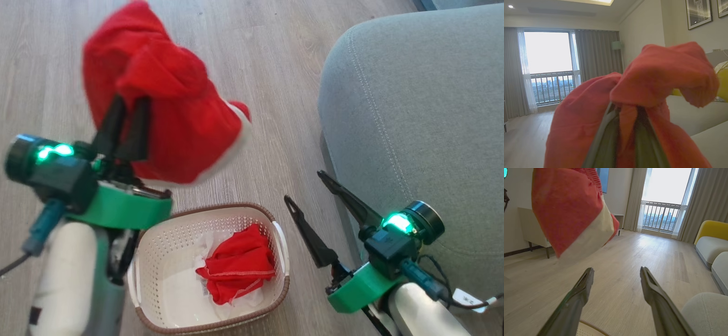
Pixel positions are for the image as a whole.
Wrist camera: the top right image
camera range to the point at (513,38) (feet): 10
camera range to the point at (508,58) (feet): 10
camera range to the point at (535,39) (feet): 11
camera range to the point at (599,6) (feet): 10
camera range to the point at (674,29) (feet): 8
